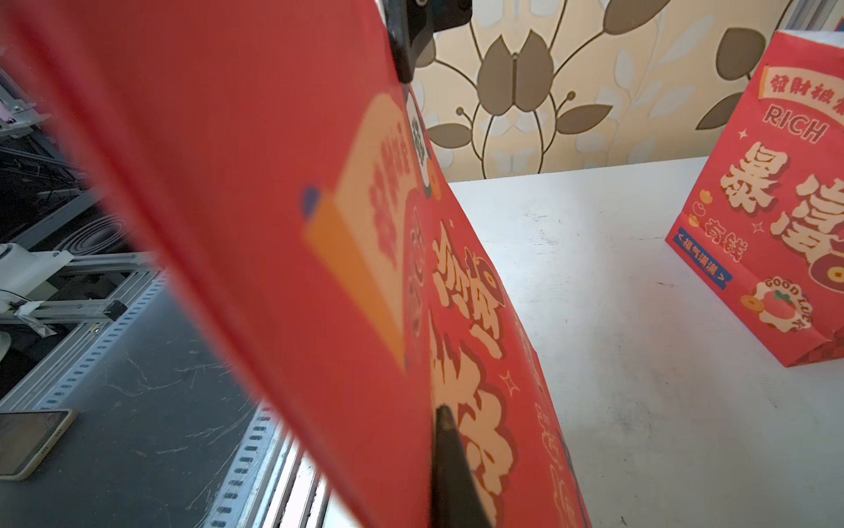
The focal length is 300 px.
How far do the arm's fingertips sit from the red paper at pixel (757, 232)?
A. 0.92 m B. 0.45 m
B

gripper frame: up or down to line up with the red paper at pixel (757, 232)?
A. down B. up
A

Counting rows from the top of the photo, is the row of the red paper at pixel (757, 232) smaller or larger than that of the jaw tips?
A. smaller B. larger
A

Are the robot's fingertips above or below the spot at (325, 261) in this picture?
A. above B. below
B

